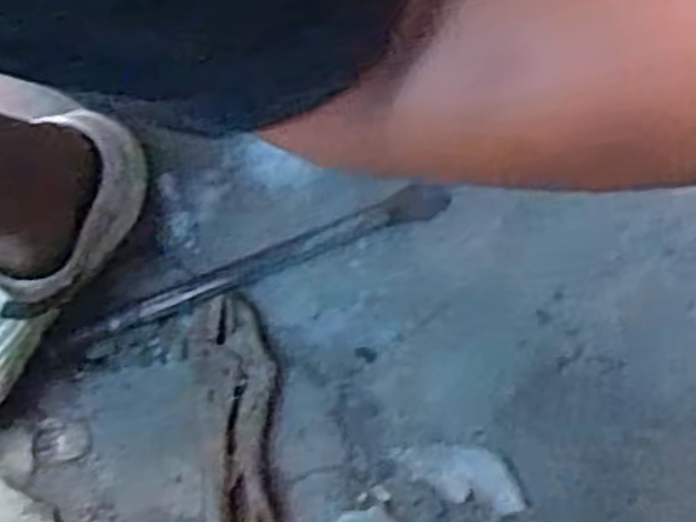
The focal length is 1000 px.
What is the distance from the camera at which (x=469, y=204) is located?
74.2 cm

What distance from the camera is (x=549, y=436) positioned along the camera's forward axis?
0.71m

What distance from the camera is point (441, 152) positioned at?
321 mm

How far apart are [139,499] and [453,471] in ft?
0.72

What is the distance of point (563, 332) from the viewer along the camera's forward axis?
730 millimetres

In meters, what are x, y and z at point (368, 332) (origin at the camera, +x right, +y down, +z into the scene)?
(0.014, 0.052, 0.726)

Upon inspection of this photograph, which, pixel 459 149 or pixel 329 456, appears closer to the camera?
pixel 459 149

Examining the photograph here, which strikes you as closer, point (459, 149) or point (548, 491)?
point (459, 149)

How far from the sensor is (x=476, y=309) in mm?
731

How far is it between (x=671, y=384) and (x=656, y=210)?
0.13 meters

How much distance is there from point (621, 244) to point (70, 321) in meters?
0.40

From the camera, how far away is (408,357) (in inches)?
28.54

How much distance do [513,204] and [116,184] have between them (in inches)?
11.34

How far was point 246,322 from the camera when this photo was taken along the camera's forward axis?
0.72 meters

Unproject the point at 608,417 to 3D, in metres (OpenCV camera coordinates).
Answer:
(0.180, 0.109, 0.716)

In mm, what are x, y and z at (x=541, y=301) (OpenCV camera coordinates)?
(137, 29, 732)

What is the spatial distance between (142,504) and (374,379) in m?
0.19

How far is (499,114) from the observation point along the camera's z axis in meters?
0.31

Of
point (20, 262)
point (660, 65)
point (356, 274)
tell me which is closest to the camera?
point (660, 65)

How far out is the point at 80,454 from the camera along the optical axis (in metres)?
0.69

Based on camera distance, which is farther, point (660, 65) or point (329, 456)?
point (329, 456)

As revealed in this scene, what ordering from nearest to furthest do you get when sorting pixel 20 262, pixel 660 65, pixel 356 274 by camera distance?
pixel 660 65
pixel 20 262
pixel 356 274

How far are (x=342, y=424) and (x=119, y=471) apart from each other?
161mm
